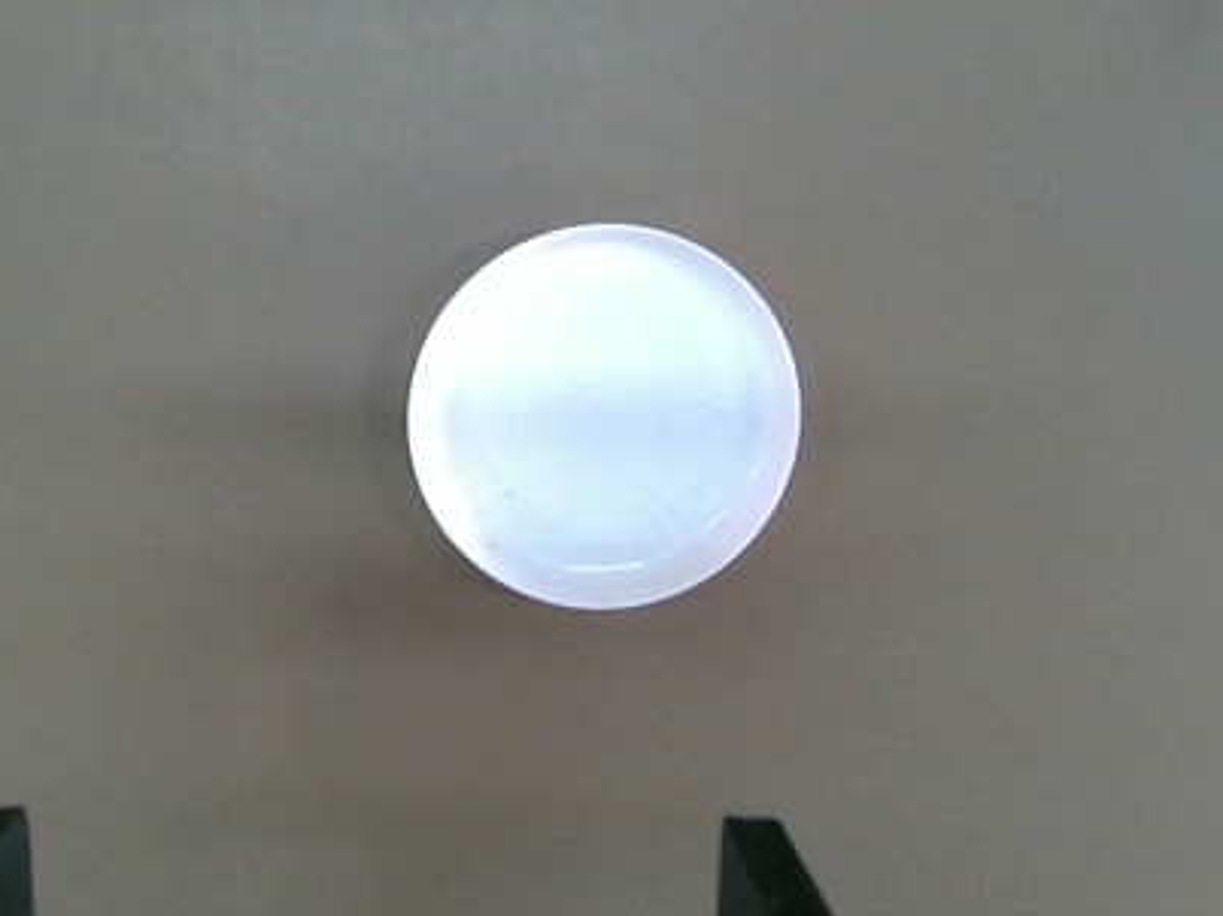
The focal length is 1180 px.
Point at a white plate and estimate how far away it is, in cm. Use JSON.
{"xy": [608, 380], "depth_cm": 56.2}
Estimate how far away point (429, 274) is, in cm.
56.0
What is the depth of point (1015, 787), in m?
0.60
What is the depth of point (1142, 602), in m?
0.59
